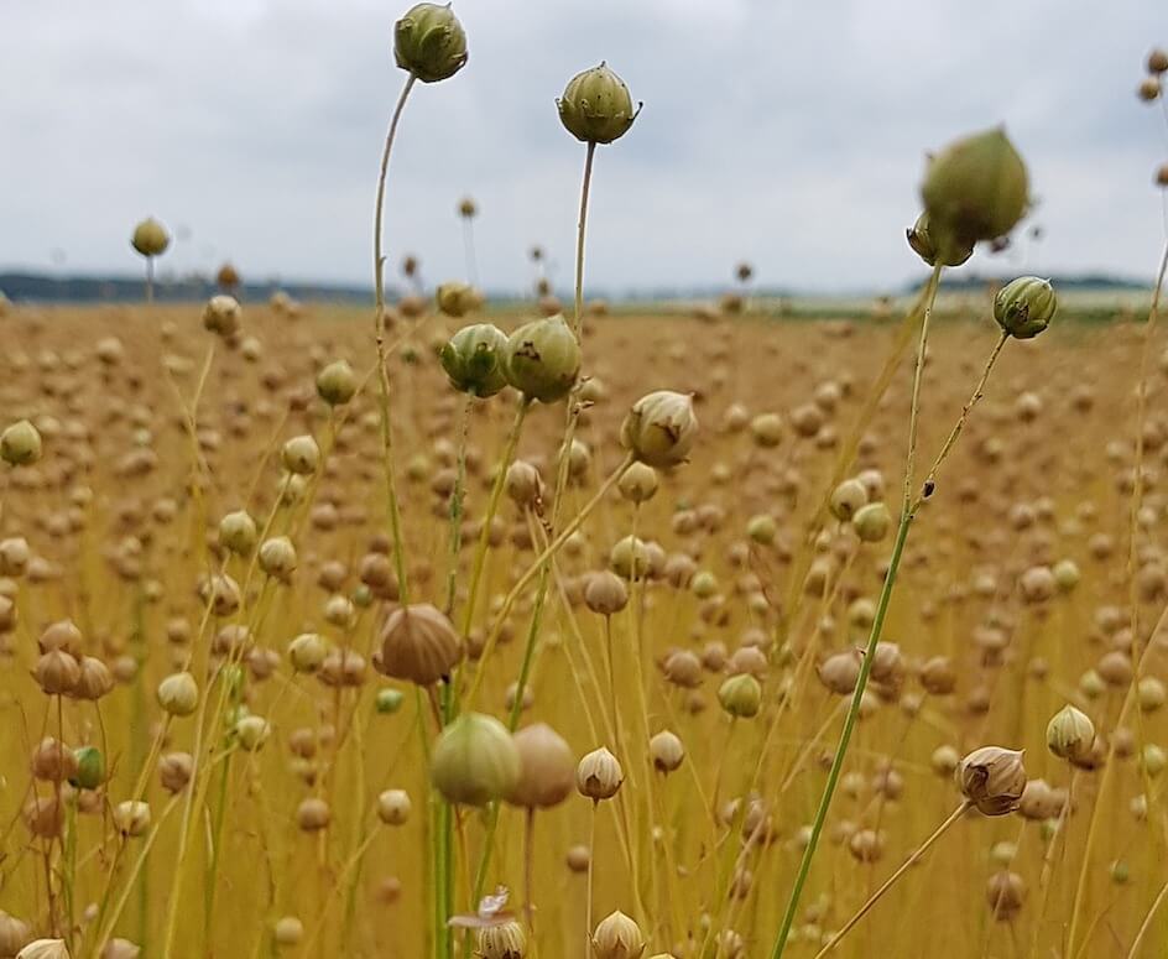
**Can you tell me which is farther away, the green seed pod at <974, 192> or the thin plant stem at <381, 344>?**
thin plant stem

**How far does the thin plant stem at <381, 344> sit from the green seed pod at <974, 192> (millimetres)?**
58

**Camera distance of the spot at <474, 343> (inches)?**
6.4

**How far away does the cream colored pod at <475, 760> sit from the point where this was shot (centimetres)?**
12.6

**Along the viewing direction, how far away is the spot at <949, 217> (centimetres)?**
14.0

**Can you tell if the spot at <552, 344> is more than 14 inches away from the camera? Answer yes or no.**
no

